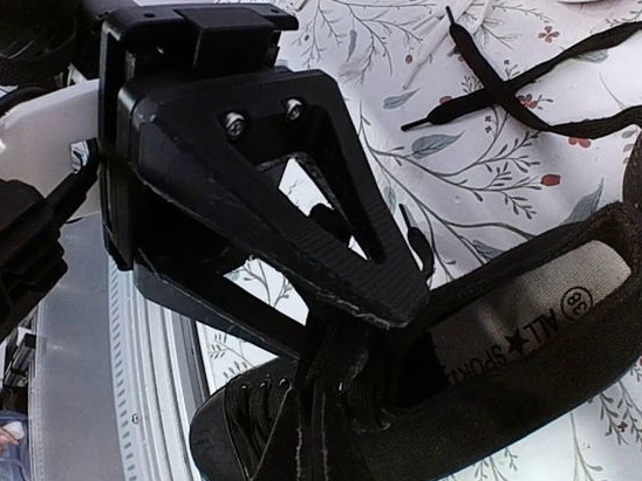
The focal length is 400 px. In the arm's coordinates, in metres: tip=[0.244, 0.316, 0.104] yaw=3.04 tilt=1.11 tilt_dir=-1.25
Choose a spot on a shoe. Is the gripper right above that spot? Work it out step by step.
Shoe: pixel (520, 339)
Going straight down, the gripper lands at: (366, 402)
Offset right in the image ≈ 0.038 m
Offset up in the image ≈ 0.017 m
Image right, in the arm's axes = (cos(yaw), sin(yaw)) = (cos(3.04), sin(3.04)) = (-0.995, 0.101)
Image up, in the arm's axes = (-sin(yaw), cos(yaw)) = (-0.101, -0.995)
Move = offset right * image right + offset up * image up = 0.038 * (-0.995, 0.101) + 0.017 * (-0.101, -0.995) = (-0.040, -0.013) m
New position = tip + move = (0.244, 0.316) + (-0.040, -0.013) = (0.204, 0.303) m
Length of the move = sqrt((-0.040)^2 + (-0.013)^2) = 0.042 m
Lined up (within 0.02 m)? 0.042 >= 0.02, so no
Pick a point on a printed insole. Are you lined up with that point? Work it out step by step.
Printed insole: pixel (525, 313)
Going straight down, the gripper lands at: (366, 402)
Offset right in the image ≈ 0.043 m
Offset up in the image ≈ 0.026 m
Image right, in the arm's axes = (cos(yaw), sin(yaw)) = (cos(3.04), sin(3.04)) = (-0.995, 0.101)
Image up, in the arm's axes = (-sin(yaw), cos(yaw)) = (-0.101, -0.995)
Move = offset right * image right + offset up * image up = 0.043 * (-0.995, 0.101) + 0.026 * (-0.101, -0.995) = (-0.045, -0.022) m
New position = tip + move = (0.244, 0.316) + (-0.045, -0.022) = (0.199, 0.294) m
Length of the move = sqrt((-0.045)^2 + (-0.022)^2) = 0.050 m
Lined up (within 0.02 m)? 0.050 >= 0.02, so no
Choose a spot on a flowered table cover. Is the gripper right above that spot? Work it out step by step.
Flowered table cover: pixel (484, 181)
Going straight down, the gripper lands at: (366, 402)
Offset right in the image ≈ 0.034 m
Offset up in the image ≈ 0.099 m
Image right, in the arm's axes = (cos(yaw), sin(yaw)) = (cos(3.04), sin(3.04)) = (-0.995, 0.101)
Image up, in the arm's axes = (-sin(yaw), cos(yaw)) = (-0.101, -0.995)
Move = offset right * image right + offset up * image up = 0.034 * (-0.995, 0.101) + 0.099 * (-0.101, -0.995) = (-0.044, -0.095) m
New position = tip + move = (0.244, 0.316) + (-0.044, -0.095) = (0.200, 0.221) m
Length of the move = sqrt((-0.044)^2 + (-0.095)^2) = 0.105 m
Lined up (within 0.02 m)? 0.105 >= 0.02, so no
